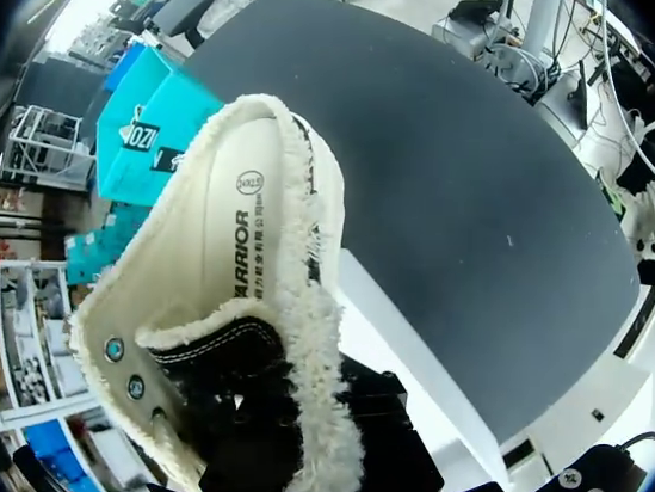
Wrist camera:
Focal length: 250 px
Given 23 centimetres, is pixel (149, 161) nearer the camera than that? no
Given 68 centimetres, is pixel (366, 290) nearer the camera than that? yes
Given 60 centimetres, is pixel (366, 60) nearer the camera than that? yes
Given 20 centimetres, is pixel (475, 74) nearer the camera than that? no
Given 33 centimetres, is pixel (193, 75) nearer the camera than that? no
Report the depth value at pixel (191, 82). 0.340 metres
